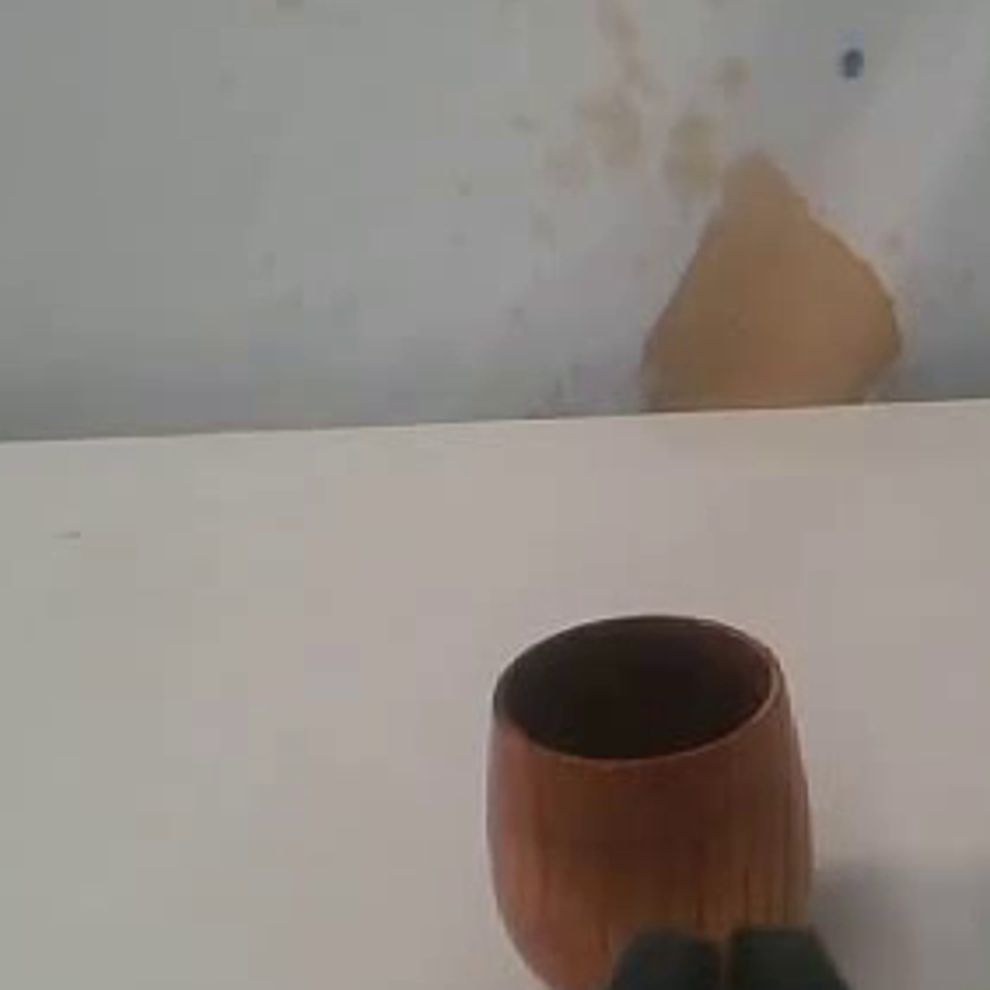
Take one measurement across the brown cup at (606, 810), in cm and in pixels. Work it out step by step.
Physical size ≈ 7.3 cm
Edge pixels: (486, 834), (802, 771)
Size in the image = √((802 − 486)² + (834 − 771)²) = 322 px
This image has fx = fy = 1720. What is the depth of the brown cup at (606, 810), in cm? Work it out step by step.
Distance from the camera = focal length × physical size ÷ size in the image = 1720 × 7.3 ÷ 322 = 39.0 cm
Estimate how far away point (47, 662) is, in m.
0.581
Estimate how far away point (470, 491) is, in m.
0.692
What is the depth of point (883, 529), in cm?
64.1
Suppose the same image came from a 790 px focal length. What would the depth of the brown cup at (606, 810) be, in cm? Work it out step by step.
Distance from the camera = focal length × physical size ÷ size in the image = 790 × 7.3 ÷ 322 = 17.9 cm
